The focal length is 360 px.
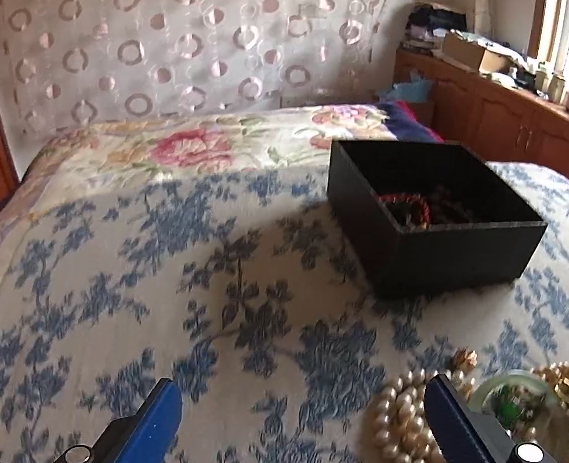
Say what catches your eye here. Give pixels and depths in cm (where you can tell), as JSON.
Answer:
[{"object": "black open box", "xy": [438, 222]}, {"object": "red bracelet", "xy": [413, 208]}, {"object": "pale green bangle", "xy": [507, 394]}, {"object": "pearl necklace", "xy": [399, 427]}, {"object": "floral quilt", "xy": [213, 147], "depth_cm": 111.4}]

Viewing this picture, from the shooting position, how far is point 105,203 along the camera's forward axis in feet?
1.016

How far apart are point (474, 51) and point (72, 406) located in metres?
1.970

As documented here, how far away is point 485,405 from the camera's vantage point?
0.153m

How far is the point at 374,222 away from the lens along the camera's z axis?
0.211 meters

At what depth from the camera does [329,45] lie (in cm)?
192.9

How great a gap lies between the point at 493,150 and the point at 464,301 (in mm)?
1587

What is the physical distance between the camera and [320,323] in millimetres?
203

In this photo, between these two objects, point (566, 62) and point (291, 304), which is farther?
point (566, 62)

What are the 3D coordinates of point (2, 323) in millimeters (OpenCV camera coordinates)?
(-208, 56, 193)

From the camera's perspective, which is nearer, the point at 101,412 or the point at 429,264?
the point at 101,412

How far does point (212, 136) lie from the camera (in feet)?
3.895

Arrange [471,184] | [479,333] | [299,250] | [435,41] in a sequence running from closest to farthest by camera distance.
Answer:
[479,333]
[299,250]
[471,184]
[435,41]

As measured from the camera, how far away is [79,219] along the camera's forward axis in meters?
0.291

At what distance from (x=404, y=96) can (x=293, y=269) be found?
1.805 m

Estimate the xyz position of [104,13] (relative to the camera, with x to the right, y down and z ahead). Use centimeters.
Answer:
(-96.6, -121.5, 148.6)

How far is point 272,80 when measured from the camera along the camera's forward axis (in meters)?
2.009

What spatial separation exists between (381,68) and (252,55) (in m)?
0.818
